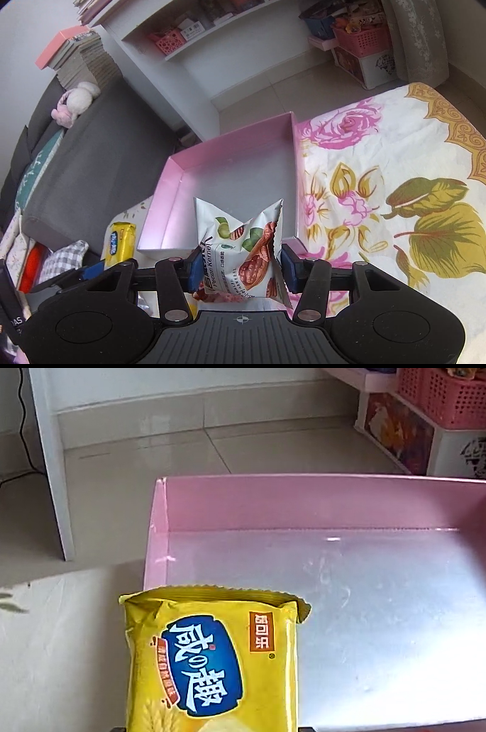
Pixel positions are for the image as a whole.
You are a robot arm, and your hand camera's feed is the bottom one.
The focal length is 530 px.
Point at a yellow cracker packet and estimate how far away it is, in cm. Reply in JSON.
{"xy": [213, 705], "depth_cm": 14.5}
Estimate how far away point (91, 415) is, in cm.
109.3
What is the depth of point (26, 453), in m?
1.030
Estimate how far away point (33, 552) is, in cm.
86.4
